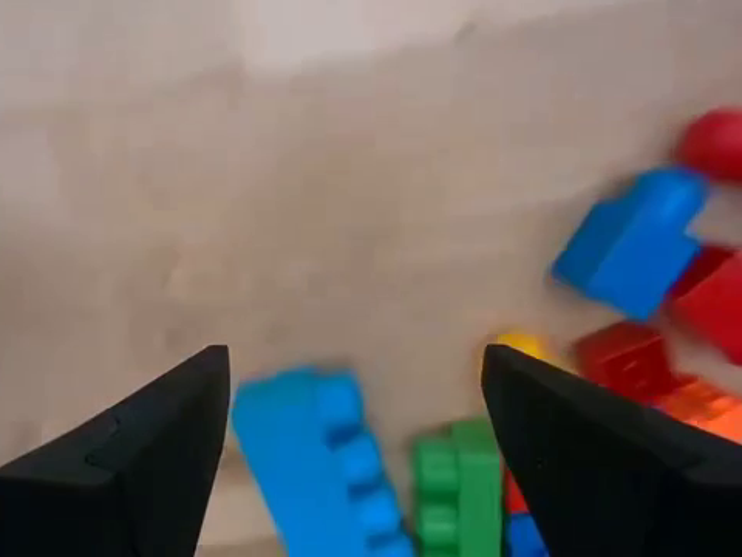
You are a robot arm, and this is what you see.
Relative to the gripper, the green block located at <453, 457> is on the right.
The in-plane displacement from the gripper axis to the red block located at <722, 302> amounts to 6.5 inches to the right and 0.9 inches down.
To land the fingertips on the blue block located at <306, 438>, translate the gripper 0.4 inches to the left, 3.6 inches down and 3.8 inches forward.
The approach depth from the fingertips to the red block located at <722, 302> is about 3.8 inches.
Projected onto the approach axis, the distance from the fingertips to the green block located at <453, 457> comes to 3.8 inches.
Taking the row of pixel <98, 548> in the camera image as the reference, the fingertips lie above it.
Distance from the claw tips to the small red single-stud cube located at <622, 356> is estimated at 7.0 inches.
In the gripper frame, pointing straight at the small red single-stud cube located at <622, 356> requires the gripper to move down.
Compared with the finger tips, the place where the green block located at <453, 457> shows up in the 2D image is lower.
